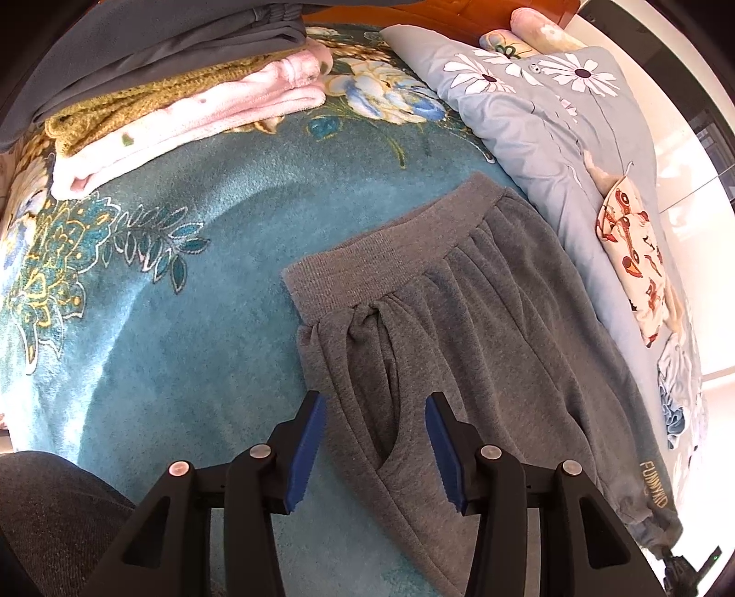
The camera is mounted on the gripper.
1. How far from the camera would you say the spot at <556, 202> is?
28.4cm.
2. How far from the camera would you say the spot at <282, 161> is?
21.7cm.
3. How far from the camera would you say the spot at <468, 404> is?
18.7cm.
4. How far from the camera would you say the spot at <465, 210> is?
24.9cm.
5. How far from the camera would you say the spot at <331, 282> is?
18.3cm.
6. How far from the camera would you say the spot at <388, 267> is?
19.8cm.
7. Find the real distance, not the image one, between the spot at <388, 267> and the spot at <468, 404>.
11.4cm.
